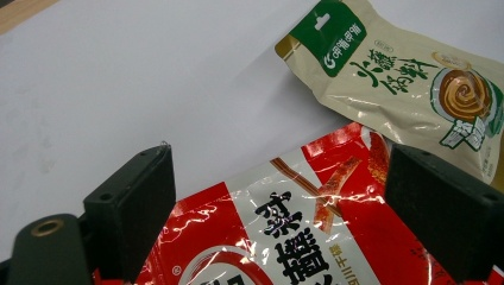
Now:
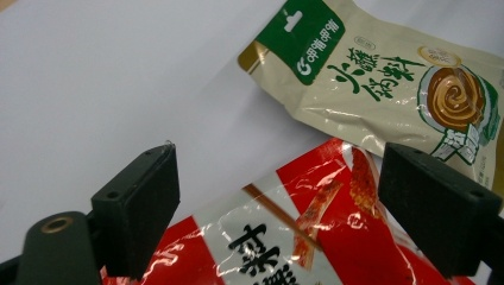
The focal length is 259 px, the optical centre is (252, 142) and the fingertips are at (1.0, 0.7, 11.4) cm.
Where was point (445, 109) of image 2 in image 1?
[455, 104]
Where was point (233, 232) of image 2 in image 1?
[260, 198]
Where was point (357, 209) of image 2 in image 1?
[374, 181]
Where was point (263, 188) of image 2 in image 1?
[289, 162]
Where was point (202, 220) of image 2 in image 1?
[232, 187]
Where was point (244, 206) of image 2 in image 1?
[271, 176]
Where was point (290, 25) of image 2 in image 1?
[319, 24]
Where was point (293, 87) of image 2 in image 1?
[320, 77]
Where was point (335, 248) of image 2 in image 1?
[353, 215]
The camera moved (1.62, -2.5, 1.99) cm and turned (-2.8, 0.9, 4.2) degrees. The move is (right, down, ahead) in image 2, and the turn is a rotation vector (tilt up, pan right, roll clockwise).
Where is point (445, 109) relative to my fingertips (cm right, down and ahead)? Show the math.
Match in image 1: (455, 104)
Lens distortion: small
With the camera's turn undone = (455, 104) rotated by (2.8, -0.9, -4.2) degrees = (447, 77)
Parallax in y = 77 - 109 = -32 px
Pixels from centre = 77 - 142 = -65 px
Depth = (focal length · move down - pixels from centre · move ahead) / parallax = (259 · (-2.5) - (-65) · 1.99) / (-32) = (-647.5 - (-129.35)) / (-32) = -518.15 / (-32) = 16.2 cm
Right of the camera = (x - centre x) · depth / focal length = (445 - 252) · 16.2 / 259 = 12.1 cm
Down from the camera = (y - centre y) · depth / focal length = (109 - 142) · 16.2 / 259 = -2.1 cm
Offset = (right, down, depth) - fingertips = (12.1, -2.1, 16.2) - (1.0, 0.7, 11.4) = (11.1, -2.8, 4.8) cm
Between the fingers? no
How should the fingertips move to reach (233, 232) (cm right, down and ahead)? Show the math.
Match in image 1: (260, 198)
Lens distortion: small
With the camera's turn undone = (260, 198) rotated by (2.8, -0.9, -4.2) degrees = (259, 184)
Parallax in y = 184 - 232 = -48 px
Pixels from centre = 184 - 142 = 42 px
Depth = (focal length · move down - pixels from centre · move ahead) / parallax = (259 · (-2.5) - 42 · 1.99) / (-48) = (-647.5 - 83.58) / (-48) = -731.08 / (-48) = 15.2 cm
Right of the camera = (x - centre x) · depth / focal length = (233 - 252) · 15.2 / 259 = -1.1 cm
Down from the camera = (y - centre y) · depth / focal length = (232 - 142) · 15.2 / 259 = 5.3 cm
Offset = (right, down, depth) - fingertips = (-1.1, 5.3, 15.2) - (1.0, 0.7, 11.4) = (-2.1, 4.6, 3.8) cm
Between the fingers? no
